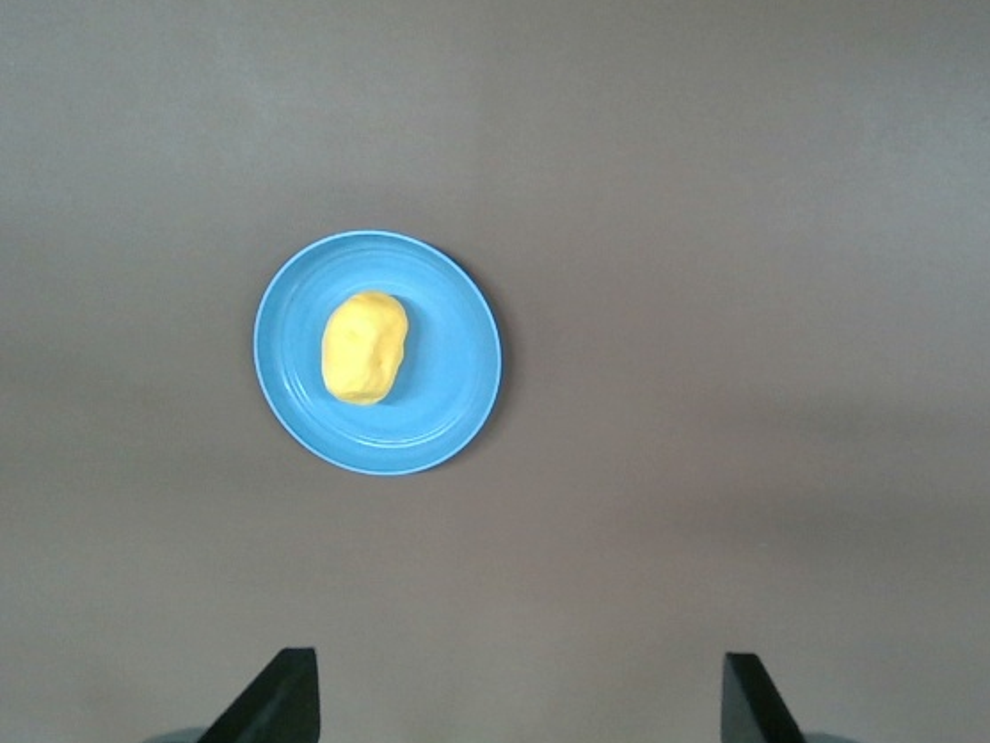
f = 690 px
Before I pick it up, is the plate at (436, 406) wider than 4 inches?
Yep.

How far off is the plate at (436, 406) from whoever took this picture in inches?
22.8

